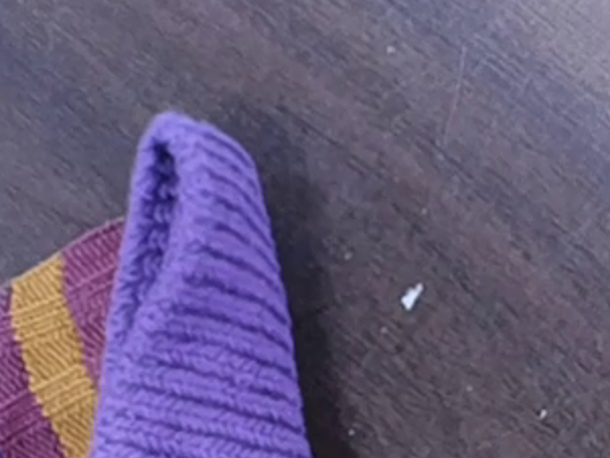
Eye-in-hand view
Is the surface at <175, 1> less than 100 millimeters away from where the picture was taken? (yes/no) No.
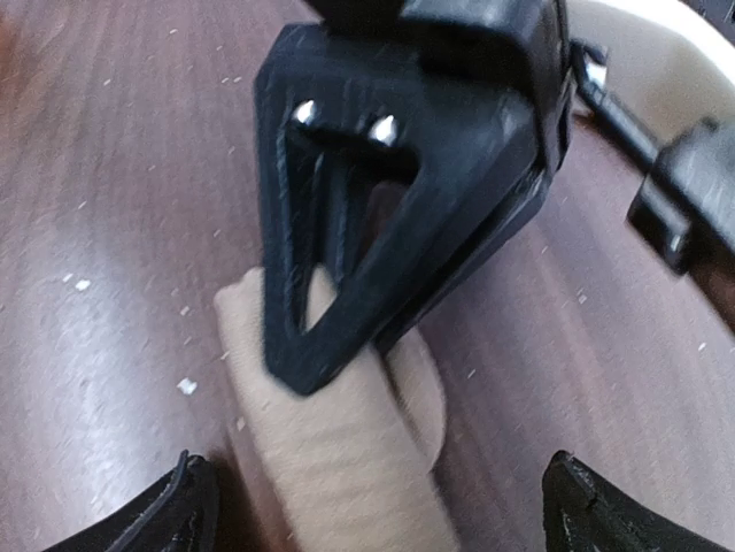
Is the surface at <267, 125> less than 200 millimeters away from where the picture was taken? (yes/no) Yes.
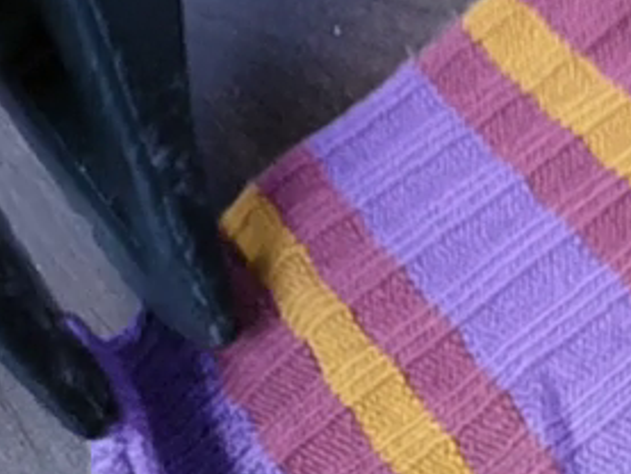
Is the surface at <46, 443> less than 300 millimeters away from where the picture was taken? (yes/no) Yes.
